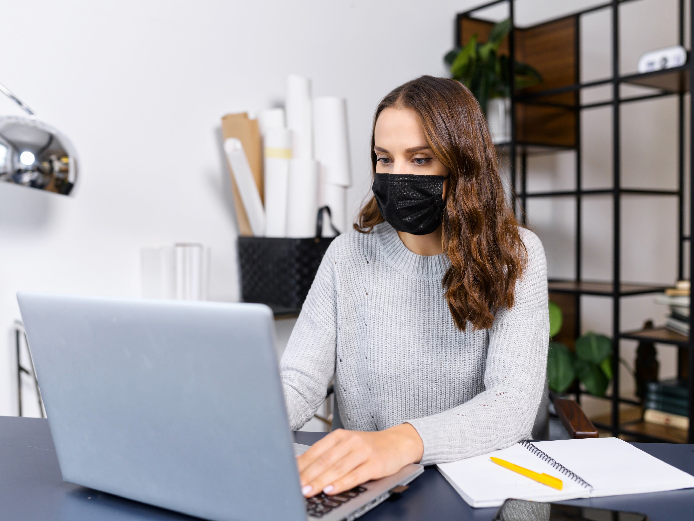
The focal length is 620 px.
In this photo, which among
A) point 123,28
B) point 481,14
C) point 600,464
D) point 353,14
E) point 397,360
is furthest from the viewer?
point 481,14

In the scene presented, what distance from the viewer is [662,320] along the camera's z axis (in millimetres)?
3327

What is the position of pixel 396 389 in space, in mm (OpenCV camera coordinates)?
(96, 248, 1188)

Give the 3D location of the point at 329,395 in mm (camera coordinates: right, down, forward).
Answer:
(-38, 285, 1315)

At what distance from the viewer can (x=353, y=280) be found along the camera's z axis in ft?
4.07

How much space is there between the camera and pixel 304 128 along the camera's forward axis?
6.87 ft

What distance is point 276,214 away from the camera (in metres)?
1.99

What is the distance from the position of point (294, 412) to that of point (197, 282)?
909 millimetres

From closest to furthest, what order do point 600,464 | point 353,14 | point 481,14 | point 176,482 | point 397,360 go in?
point 176,482
point 600,464
point 397,360
point 353,14
point 481,14

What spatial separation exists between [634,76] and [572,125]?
2.16 ft

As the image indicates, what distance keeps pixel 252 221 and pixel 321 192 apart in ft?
0.85

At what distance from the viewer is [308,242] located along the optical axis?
1.91 meters

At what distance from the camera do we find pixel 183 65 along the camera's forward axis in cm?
201

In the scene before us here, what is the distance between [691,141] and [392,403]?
58.8 inches

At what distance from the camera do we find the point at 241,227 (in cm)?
208

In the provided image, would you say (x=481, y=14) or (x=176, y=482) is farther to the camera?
(x=481, y=14)

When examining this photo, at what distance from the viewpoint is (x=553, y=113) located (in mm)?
2781

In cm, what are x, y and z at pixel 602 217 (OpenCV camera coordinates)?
(128, -22, 311)

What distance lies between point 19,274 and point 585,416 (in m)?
1.50

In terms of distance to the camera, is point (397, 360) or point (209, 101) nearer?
point (397, 360)

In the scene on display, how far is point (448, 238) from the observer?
112cm

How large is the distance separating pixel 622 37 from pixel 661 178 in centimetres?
76

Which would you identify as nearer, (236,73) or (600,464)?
(600,464)
